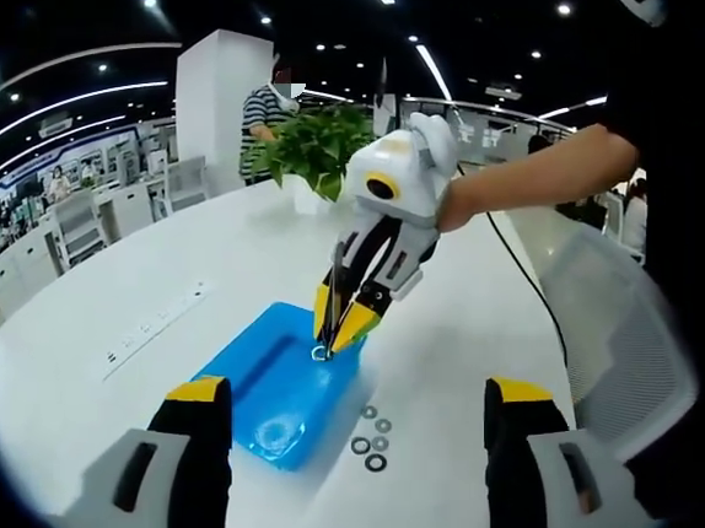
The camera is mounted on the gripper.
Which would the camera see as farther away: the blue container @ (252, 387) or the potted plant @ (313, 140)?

potted plant

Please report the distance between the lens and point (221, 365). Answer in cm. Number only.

22.7

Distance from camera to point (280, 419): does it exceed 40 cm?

No.

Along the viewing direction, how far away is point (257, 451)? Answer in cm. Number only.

15.3

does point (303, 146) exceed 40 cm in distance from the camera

Yes.

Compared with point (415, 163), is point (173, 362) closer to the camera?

No.

